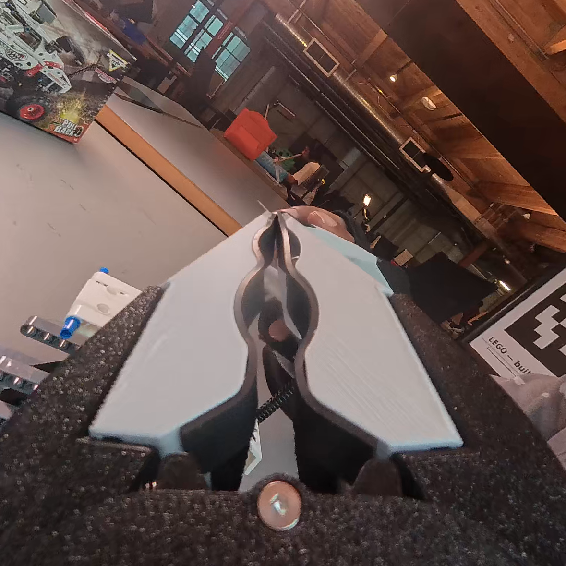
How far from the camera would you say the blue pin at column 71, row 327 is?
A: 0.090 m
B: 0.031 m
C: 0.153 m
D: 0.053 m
C: 0.153 m
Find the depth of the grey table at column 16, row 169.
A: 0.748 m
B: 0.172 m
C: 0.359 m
C: 0.359 m
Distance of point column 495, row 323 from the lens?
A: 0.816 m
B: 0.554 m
A: 0.816 m
